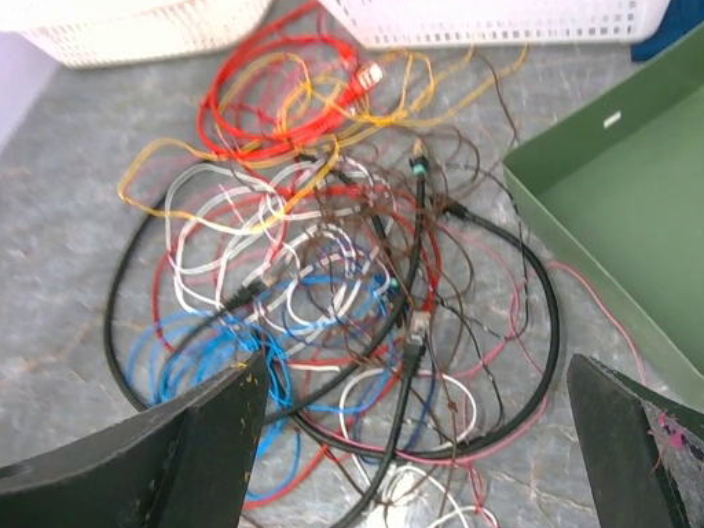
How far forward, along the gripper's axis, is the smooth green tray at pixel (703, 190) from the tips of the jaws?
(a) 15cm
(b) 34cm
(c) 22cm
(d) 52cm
c
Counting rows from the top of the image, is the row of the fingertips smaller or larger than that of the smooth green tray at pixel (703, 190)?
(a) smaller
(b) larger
b
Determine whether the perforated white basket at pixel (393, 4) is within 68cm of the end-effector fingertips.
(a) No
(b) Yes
b
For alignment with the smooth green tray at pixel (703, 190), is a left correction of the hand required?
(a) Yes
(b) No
b
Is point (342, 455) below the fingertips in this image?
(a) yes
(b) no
a
